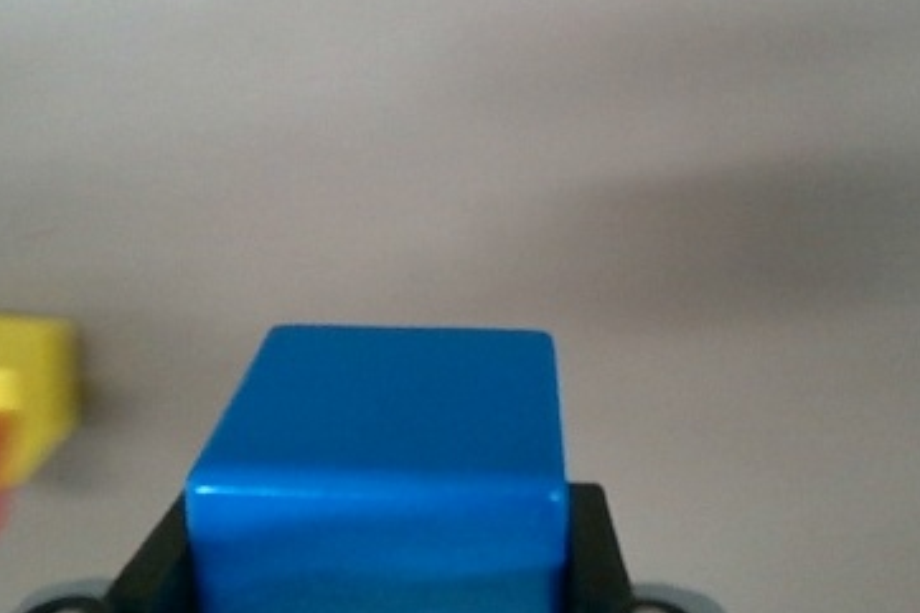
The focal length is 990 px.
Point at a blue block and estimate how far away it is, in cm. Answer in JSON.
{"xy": [374, 487], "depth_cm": 12.2}
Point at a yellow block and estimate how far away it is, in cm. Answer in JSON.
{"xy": [8, 367], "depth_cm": 36.9}
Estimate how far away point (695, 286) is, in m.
0.37
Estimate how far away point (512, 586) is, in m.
0.12
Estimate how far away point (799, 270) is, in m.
0.37
